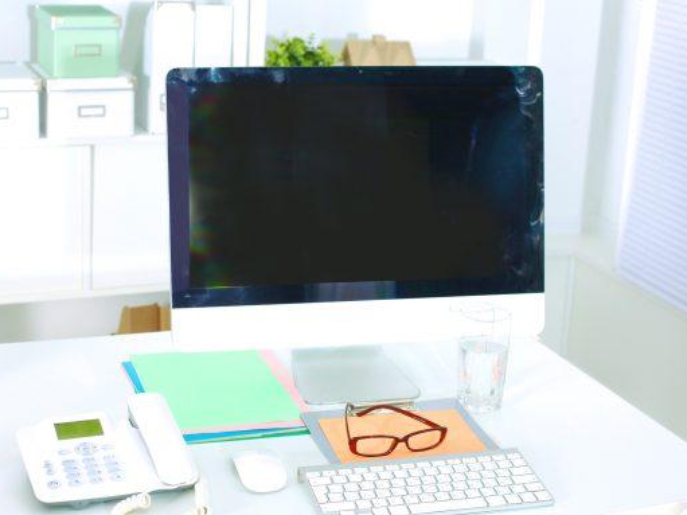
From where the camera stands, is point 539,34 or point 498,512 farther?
point 539,34

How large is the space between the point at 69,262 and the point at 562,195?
60.9 inches

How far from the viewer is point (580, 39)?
3558 millimetres

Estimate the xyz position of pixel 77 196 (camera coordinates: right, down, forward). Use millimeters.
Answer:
(-661, -150, 2972)

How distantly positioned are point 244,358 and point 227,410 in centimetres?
21

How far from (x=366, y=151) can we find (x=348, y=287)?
0.67 ft

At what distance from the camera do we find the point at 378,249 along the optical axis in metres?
1.82

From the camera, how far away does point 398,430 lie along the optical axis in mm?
1744

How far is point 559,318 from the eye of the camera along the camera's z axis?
3615mm

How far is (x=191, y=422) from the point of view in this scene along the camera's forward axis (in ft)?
5.73

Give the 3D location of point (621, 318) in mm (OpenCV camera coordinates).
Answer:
(780, 170, 3394)

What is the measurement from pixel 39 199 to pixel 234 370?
1.19 metres

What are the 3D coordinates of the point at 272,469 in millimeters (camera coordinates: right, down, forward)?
(-94, 279, 1578)

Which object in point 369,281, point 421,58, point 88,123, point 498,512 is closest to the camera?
point 498,512

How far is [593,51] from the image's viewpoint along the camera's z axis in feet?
11.7

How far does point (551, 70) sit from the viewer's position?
3.56 meters

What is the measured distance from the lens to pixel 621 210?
339 cm

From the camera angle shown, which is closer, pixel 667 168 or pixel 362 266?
pixel 362 266

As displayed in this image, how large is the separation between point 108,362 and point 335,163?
0.52 m

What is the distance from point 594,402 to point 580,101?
73.5 inches

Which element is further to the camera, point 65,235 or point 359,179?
point 65,235

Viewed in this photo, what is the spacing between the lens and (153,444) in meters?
1.57

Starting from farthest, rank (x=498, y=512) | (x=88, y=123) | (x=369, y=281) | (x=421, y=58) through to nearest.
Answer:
(x=421, y=58) → (x=88, y=123) → (x=369, y=281) → (x=498, y=512)
